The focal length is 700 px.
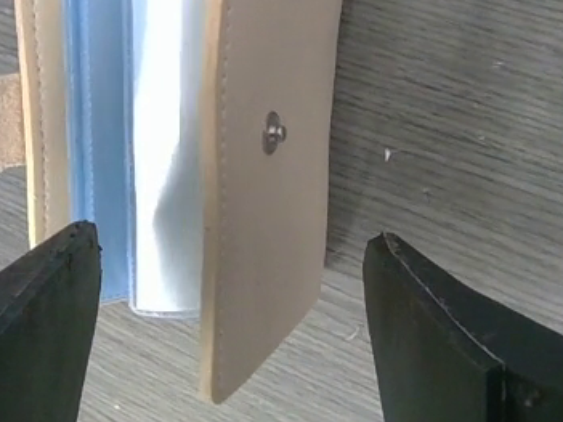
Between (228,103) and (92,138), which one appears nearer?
(228,103)

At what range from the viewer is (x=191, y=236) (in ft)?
0.518

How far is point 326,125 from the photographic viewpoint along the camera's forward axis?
186mm

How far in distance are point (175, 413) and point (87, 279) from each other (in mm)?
122

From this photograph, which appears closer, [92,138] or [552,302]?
[92,138]

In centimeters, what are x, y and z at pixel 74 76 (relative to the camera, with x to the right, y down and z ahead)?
(-4.6, -3.0, 15.1)

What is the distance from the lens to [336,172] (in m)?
0.197

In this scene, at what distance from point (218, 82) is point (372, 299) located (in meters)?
0.052

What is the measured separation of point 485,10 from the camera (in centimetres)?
17.0

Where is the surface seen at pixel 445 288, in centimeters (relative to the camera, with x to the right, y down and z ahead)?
(2.5, 1.2, 11.1)

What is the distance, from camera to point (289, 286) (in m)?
0.177

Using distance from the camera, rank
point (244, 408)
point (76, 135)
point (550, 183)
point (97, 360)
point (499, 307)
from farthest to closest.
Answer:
point (97, 360) > point (244, 408) > point (550, 183) > point (76, 135) > point (499, 307)

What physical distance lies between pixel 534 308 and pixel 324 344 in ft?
0.203

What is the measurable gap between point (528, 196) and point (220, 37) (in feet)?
0.312

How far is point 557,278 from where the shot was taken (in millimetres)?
183

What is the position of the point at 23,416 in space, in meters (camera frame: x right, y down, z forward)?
(-0.037, 0.029, 0.099)

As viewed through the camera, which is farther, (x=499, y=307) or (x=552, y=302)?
(x=552, y=302)

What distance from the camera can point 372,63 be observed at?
0.605 feet

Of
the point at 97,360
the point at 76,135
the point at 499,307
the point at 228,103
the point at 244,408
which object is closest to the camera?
the point at 499,307

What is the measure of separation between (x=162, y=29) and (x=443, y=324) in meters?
0.088

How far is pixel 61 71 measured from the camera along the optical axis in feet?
0.489

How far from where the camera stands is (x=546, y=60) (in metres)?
0.169

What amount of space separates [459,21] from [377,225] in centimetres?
5.9
